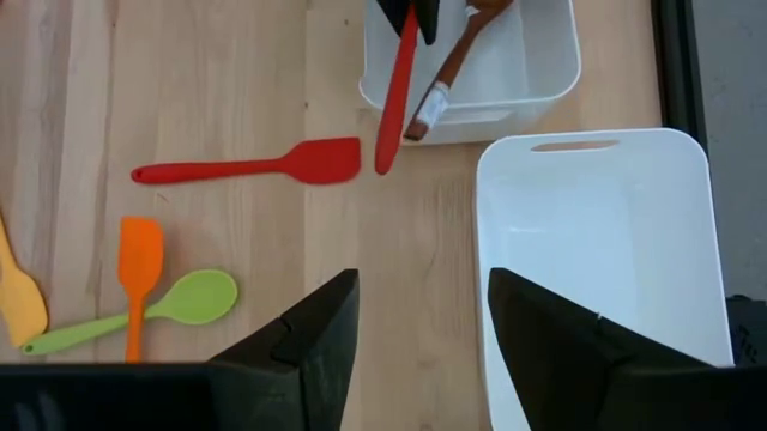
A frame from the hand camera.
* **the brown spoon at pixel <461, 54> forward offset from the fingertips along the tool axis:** 0.22 m.
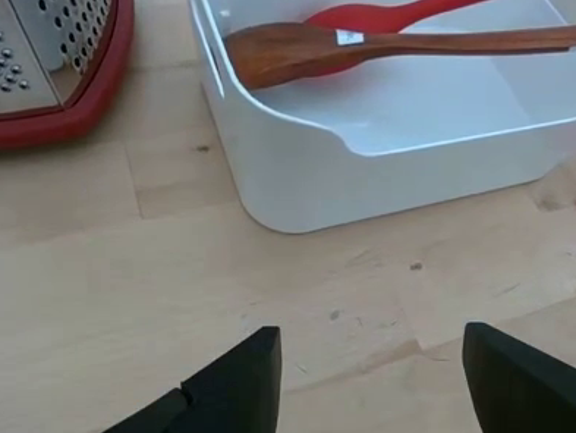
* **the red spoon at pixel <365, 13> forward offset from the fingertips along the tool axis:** 0.17 m.
